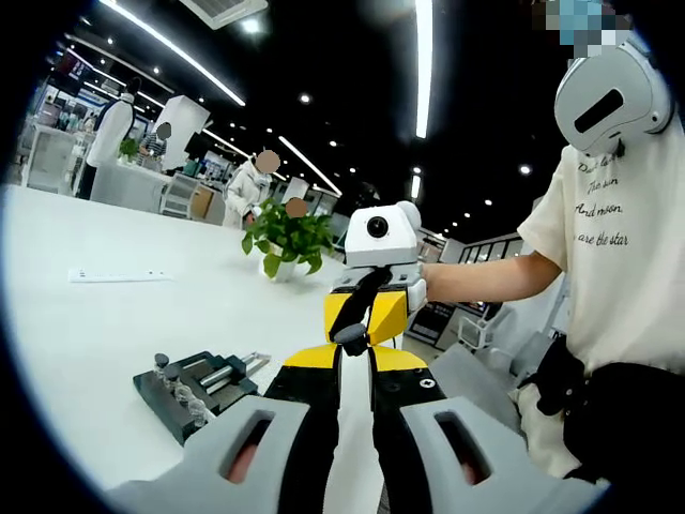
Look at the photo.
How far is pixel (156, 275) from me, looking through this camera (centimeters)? 39 centimeters.
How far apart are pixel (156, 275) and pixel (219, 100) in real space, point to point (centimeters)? 509 centimeters.
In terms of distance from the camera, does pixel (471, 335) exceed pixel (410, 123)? Nope.
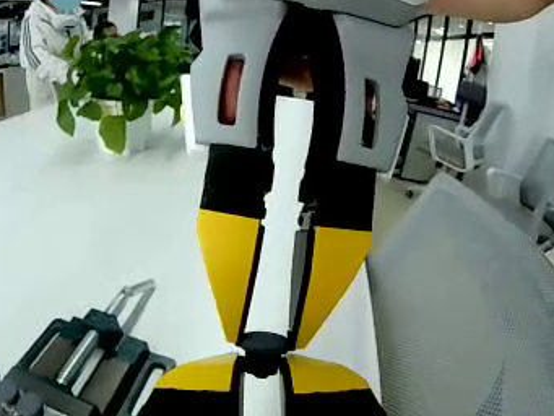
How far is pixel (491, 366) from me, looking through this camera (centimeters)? 22 centimeters.
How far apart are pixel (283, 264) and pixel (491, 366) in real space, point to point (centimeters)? 29 centimeters.
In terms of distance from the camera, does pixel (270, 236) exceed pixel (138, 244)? Yep.
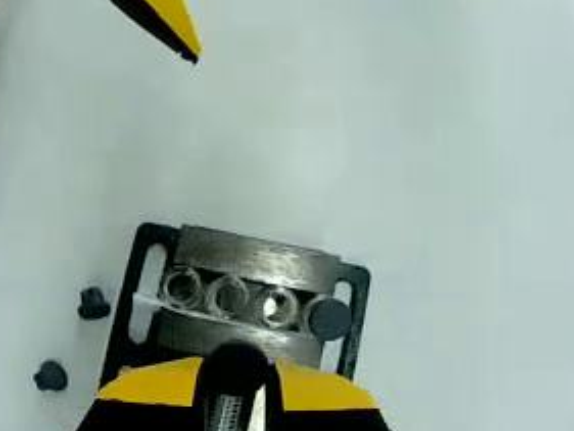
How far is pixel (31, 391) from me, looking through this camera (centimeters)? 21 centimeters.
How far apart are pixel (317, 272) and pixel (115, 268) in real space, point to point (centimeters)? 12 centimeters.
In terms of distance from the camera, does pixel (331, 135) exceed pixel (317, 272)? Yep.
